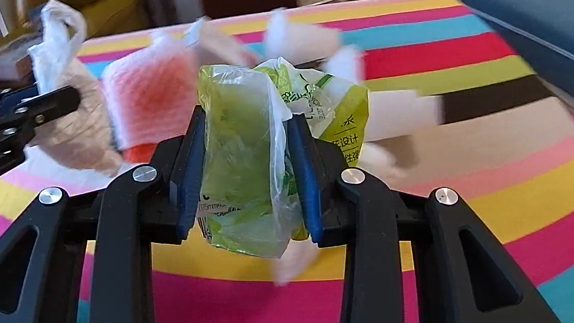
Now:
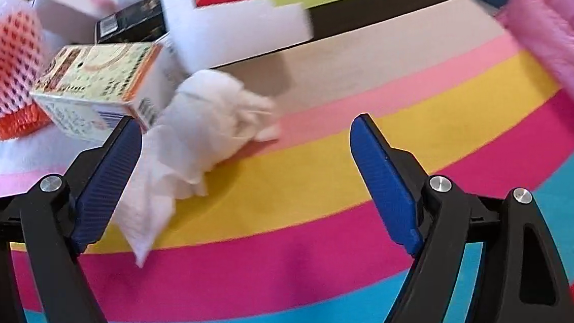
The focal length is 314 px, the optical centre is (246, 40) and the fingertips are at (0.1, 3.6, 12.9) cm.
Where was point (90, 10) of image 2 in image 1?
[238, 63]
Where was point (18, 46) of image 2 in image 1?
[174, 87]
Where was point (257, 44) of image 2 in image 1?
[403, 126]
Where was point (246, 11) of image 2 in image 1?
[402, 100]
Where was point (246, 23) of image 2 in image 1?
[402, 109]
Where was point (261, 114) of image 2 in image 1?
[397, 183]
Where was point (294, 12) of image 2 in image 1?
[432, 103]
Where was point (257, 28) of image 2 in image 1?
[405, 113]
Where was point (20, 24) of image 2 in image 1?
[180, 68]
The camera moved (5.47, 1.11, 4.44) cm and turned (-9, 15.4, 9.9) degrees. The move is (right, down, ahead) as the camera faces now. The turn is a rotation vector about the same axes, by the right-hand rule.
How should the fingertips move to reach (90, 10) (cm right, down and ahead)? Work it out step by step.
Match in image 1: (238, 63)
Lens distortion: too large to triangulate
Estimated depth ≈ 26.4 cm
Right of the camera ≈ -14.5 cm
Down from the camera ≈ -2.7 cm
From the fingertips = (right, down, depth) − fingertips = (-14.5, -2.7, 26.4) − (0.1, 3.6, 12.9) = (-14.6, -6.3, 13.5) cm
Between the fingers? no
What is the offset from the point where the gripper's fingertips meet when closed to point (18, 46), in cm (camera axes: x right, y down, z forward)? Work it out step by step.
Match in image 1: (174, 87)
Lens distortion: too large to triangulate
Estimated depth ≈ 20.1 cm
Right of the camera ≈ -18.2 cm
Down from the camera ≈ 0.5 cm
From the fingertips = (right, down, depth) − fingertips = (-18.2, 0.5, 20.1) − (0.1, 3.6, 12.9) = (-18.3, -3.1, 7.2) cm
Between the fingers? no
